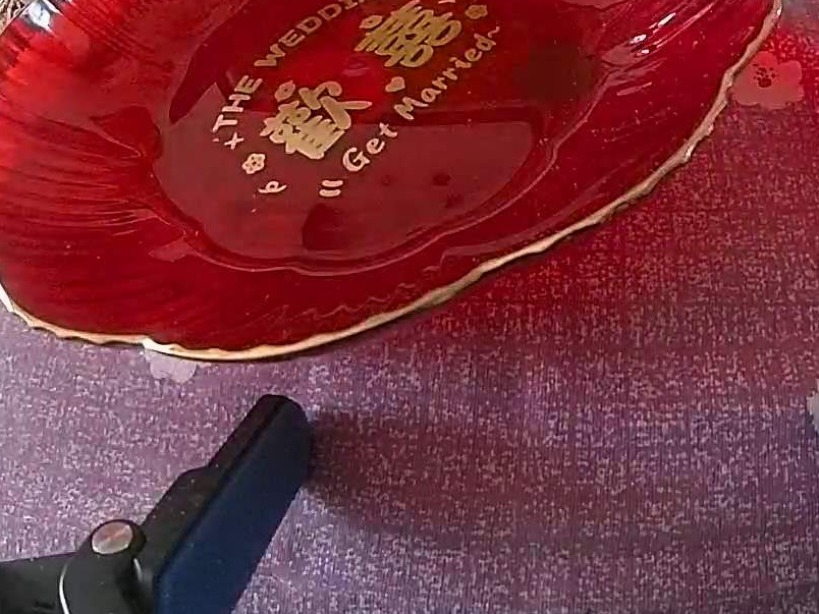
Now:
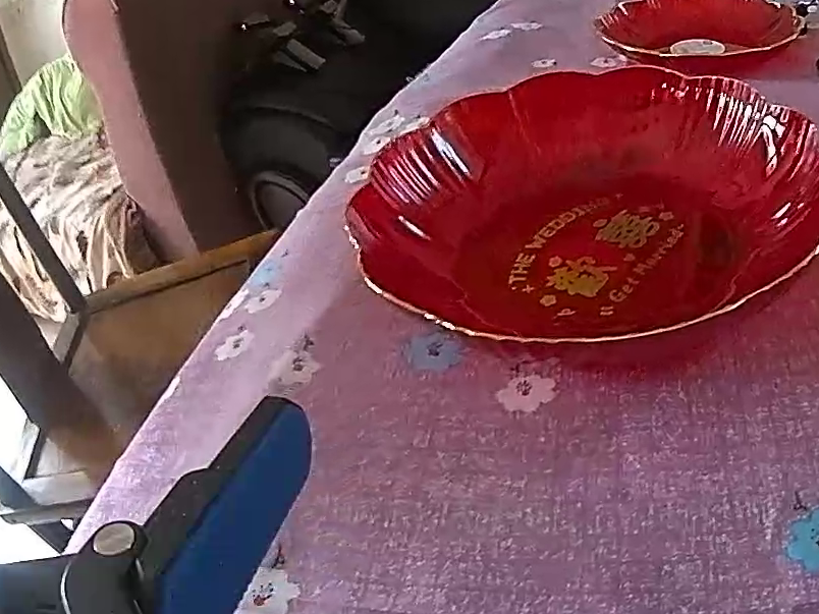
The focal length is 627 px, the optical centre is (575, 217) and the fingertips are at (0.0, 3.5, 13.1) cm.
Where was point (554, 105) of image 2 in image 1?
out of view
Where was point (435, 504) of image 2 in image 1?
[61, 533]
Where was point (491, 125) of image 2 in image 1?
out of view
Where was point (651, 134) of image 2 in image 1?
out of view
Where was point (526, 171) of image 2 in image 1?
out of view
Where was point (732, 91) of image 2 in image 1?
out of view
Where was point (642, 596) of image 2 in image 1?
out of view
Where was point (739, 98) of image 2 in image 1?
out of view
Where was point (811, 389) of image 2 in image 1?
[659, 392]
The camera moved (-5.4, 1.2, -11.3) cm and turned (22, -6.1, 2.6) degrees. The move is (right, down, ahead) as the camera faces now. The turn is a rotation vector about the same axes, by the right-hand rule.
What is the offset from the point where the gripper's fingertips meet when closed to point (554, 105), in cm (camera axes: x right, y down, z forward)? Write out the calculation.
Same point in image 1: out of view, so can't triangulate
Depth by eye ≈ 33.5 cm
Right of the camera = (x − centre x) × depth ÷ focal length = (554 − 575) × 33.5 ÷ 627 = -1.1 cm
Down from the camera = (y − centre y) × depth ÷ focal length = (105 − 217) × 33.5 ÷ 627 = -6.0 cm
Offset = (right, down, depth) − fingertips = (-1.1, -6.0, 33.5) − (0.0, 3.5, 13.1) = (-1.1, -9.5, 20.4) cm
Between the fingers? no
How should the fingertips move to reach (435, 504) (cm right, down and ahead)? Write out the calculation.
Same point in image 1: (61, 533)
Lens distortion: too large to triangulate
Depth by eye ≈ 17.9 cm
Right of the camera ≈ -4.4 cm
Down from the camera ≈ 9.0 cm
Offset = (right, down, depth) − fingertips = (-4.4, 9.0, 17.9) − (0.0, 3.5, 13.1) = (-4.4, 5.5, 4.8) cm
Between the fingers? no
